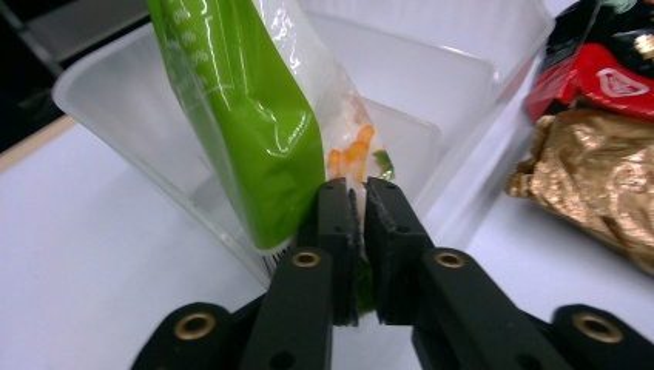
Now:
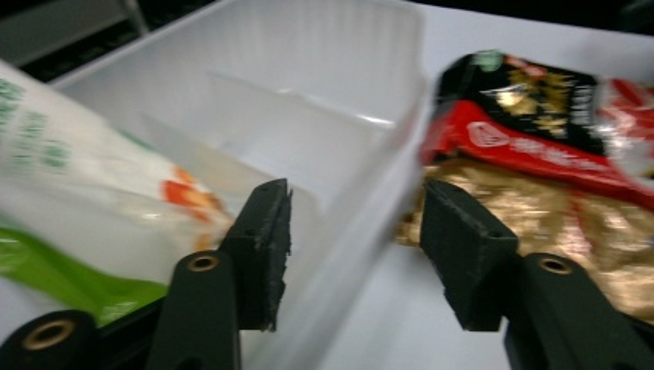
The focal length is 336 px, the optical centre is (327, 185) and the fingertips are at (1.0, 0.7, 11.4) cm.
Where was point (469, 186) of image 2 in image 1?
[597, 138]
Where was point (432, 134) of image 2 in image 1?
[542, 86]
